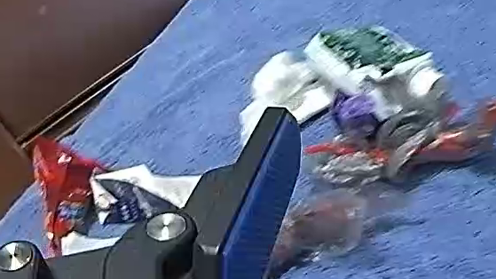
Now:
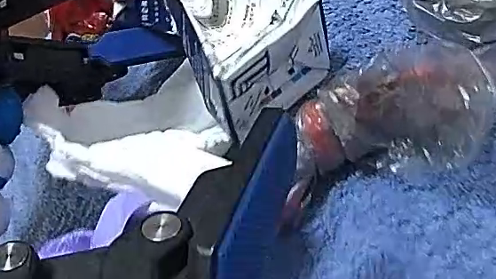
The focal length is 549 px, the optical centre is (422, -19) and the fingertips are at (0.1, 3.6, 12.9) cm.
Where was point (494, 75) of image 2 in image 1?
[363, 204]
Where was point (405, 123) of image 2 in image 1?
[319, 233]
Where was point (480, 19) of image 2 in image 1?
[351, 179]
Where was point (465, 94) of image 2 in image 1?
[351, 213]
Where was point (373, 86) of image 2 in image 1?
[300, 216]
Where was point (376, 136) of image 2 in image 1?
[304, 242]
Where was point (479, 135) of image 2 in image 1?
[358, 236]
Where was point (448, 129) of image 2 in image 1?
[343, 232]
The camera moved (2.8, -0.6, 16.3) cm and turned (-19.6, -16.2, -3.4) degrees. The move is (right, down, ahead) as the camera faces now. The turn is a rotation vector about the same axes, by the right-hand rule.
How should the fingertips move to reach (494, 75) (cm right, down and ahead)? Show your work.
In image 1: (363, 204)
Lens distortion: too large to triangulate
Estimated depth ≈ 14.0 cm
Right of the camera = (x − centre x) × depth ÷ focal length = (494 − 422) × 14.0 ÷ 549 = 1.8 cm
Down from the camera = (y − centre y) × depth ÷ focal length = (75 − (-19)) × 14.0 ÷ 549 = 2.4 cm
Offset = (right, down, depth) − fingertips = (1.8, 2.4, 14.0) − (0.1, 3.6, 12.9) = (1.7, -1.2, 1.1) cm
Between the fingers? maybe
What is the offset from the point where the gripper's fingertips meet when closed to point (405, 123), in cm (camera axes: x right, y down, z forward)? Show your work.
In image 1: (319, 233)
Lens distortion: too large to triangulate
Estimated depth ≈ 15.9 cm
Right of the camera = (x − centre x) × depth ÷ focal length = (405 − 422) × 15.9 ÷ 549 = -0.5 cm
Down from the camera = (y − centre y) × depth ÷ focal length = (123 − (-19)) × 15.9 ÷ 549 = 4.1 cm
Offset = (right, down, depth) − fingertips = (-0.5, 4.1, 15.9) − (0.1, 3.6, 12.9) = (-0.6, 0.5, 3.0) cm
Between the fingers? no
